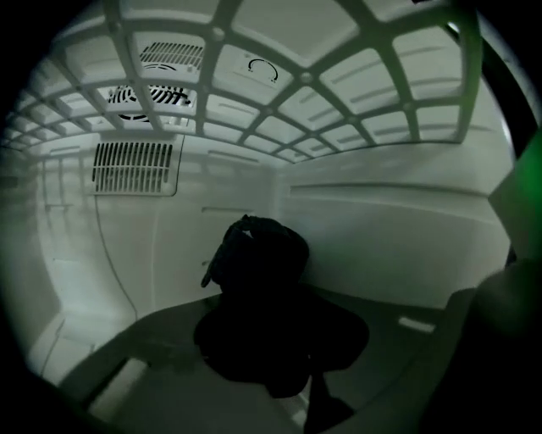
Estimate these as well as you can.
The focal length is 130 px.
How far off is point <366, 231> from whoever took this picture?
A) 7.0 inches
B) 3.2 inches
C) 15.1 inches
B) 3.2 inches
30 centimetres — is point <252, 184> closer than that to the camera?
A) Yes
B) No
A) Yes
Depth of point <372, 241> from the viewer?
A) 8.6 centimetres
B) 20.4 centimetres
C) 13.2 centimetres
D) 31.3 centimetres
A) 8.6 centimetres
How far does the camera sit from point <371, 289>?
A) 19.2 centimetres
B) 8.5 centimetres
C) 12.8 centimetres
B) 8.5 centimetres
